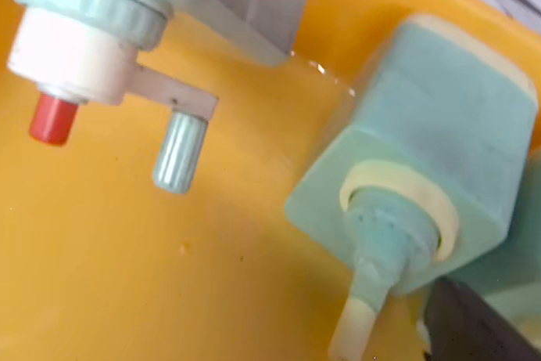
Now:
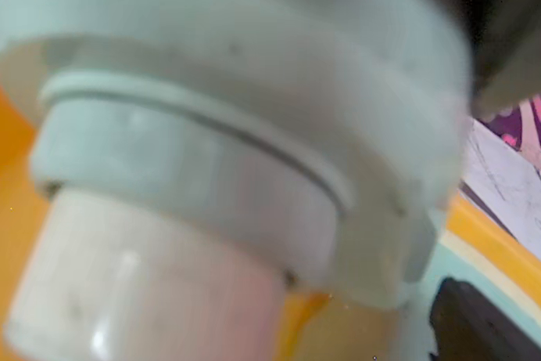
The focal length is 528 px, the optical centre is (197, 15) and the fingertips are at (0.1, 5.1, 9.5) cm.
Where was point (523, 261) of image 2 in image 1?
[520, 36]
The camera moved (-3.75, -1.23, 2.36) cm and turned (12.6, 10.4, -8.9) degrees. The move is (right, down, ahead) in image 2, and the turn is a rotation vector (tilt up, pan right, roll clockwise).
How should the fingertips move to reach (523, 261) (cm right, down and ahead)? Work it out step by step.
In image 1: (520, 36)
Lens distortion: small
With the camera's turn undone = (520, 36) rotated by (-12.6, -10.4, 8.9) degrees = (395, 189)
Disparity in x = 395 - 523 = -128 px
Pixels from centre = 395 - 197 = 198 px
Depth = (focal length * move right - pixels from centre * move ahead) / disparity = (528 * (-3.75) - 198 * 2.36) / (-128) = (-1980 - 467.28) / (-128) = -2447.28 / (-128) = 19.1 cm
Right of the camera: about 11.8 cm
Down from the camera: about 8.3 cm
From the fingertips = (right, down, depth) - fingertips = (11.8, 8.3, 19.1) - (0.1, 5.1, 9.5) = (11.7, 3.2, 9.6) cm
Between the fingers? no
